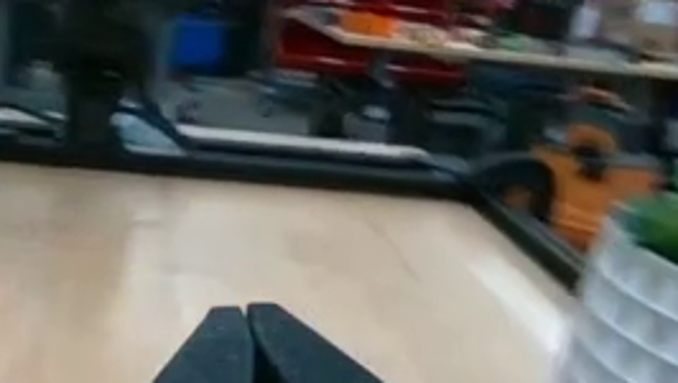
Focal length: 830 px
1. What is the distance between the camera and pixel (62, 256)? Give it in inches.
19 inches
2. Check if pixel (210, 113) is closer to camera than pixel (345, 338).
no
3. How much distance separates the camera from pixel (332, 328)? Give it in inches.
19 inches
4. How far into the scene is pixel (370, 363), counting from the camera? Give it in inches.
18 inches
5. At what distance from the camera does pixel (223, 182) appear? Give it in inches.
26 inches
6. Compute the depth of pixel (457, 192) in camera coordinates. Give it in inches.
29 inches
